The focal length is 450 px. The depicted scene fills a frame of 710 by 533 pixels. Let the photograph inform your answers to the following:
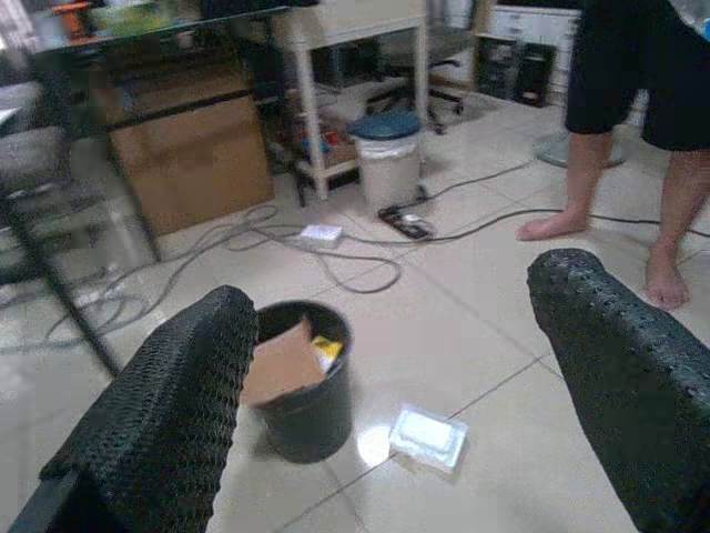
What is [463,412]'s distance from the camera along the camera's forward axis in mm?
1021

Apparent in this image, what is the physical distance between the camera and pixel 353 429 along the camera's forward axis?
1.016 meters

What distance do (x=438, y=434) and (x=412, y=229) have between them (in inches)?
30.72

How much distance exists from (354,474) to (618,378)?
967 millimetres

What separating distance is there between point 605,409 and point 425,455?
93.2 centimetres

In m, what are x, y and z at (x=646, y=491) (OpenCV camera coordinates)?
(0.042, 0.033, 0.066)

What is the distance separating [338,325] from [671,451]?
34.57 inches

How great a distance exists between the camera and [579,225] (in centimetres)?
148.4

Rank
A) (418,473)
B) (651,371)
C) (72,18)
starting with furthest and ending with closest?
(72,18) > (418,473) > (651,371)

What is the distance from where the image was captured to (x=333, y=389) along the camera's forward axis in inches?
33.43

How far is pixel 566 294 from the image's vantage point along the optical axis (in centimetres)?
8.8

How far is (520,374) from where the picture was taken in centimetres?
108.1

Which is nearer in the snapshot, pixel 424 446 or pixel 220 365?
pixel 220 365

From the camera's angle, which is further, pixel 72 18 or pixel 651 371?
pixel 72 18

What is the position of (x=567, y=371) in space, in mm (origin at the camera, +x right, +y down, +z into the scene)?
(41, 21, 88)

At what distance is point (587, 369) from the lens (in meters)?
0.080

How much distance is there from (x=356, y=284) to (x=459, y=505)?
70.1cm

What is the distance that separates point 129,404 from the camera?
61 millimetres

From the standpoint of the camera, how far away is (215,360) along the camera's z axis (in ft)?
0.257

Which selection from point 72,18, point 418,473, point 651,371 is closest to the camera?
point 651,371

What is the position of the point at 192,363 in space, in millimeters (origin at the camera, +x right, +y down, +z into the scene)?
(-26, 15, 70)

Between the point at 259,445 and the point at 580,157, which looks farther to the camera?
the point at 580,157

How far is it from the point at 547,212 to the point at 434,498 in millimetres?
1116
